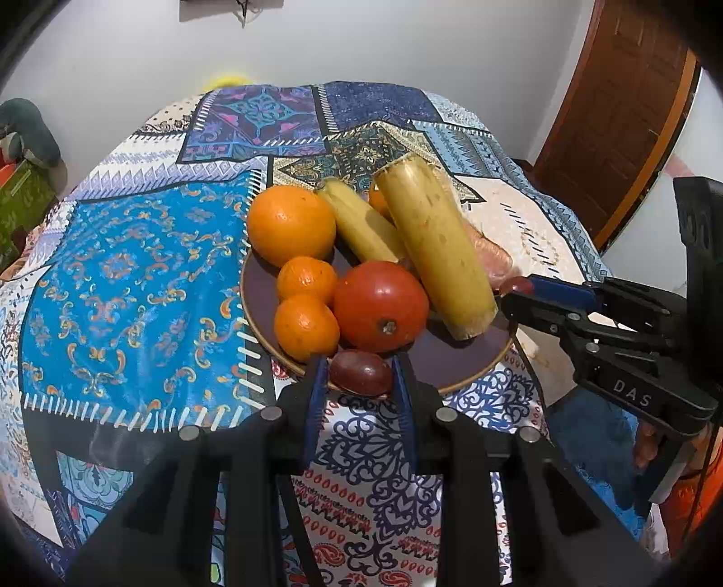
**Give me the depth of point (x=223, y=405). Use m.**
about 0.126 m

**which is nearer, point (x=383, y=70) or point (x=563, y=137)**
point (x=383, y=70)

**I'm trying to figure out how much farther back point (x=538, y=109) is than point (x=450, y=72). Any idea in m?**
about 0.315 m

**Guess how far point (x=300, y=469) is from the lens. Use m.**
about 0.065 m

**Give me the depth of point (x=399, y=244). Use m.**
about 0.172 m

